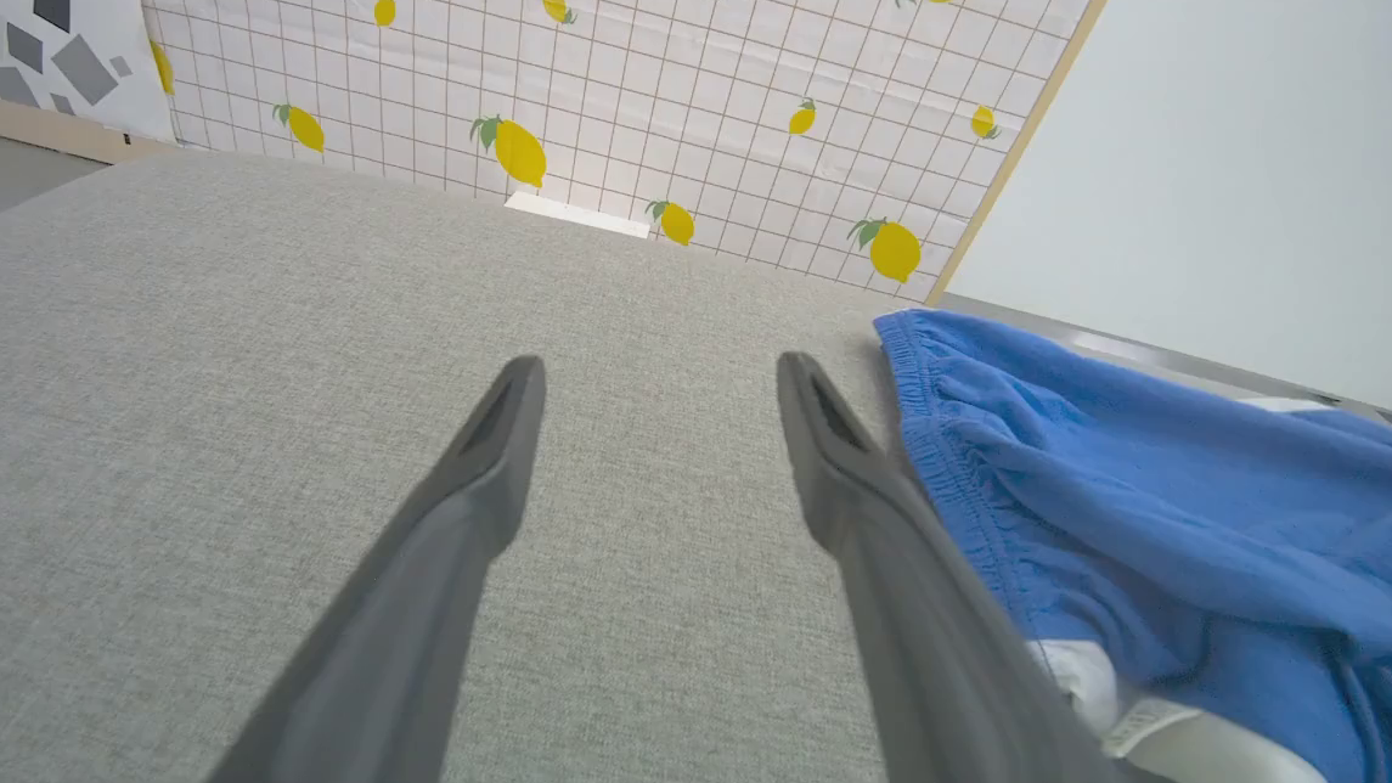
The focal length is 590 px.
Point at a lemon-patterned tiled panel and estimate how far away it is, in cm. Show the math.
Location: (619, 73)
Opposite edges: (172, 106), (1046, 106)
Span in the image = 1046 − 172 = 874 px
Real span ≈ 126.8 cm
Distance from the camera = focal length × real span / span in the image = 590 × 126.8 / 874 = 85.6 cm
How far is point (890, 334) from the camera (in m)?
0.315
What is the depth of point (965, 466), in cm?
23.3
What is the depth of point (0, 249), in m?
0.271
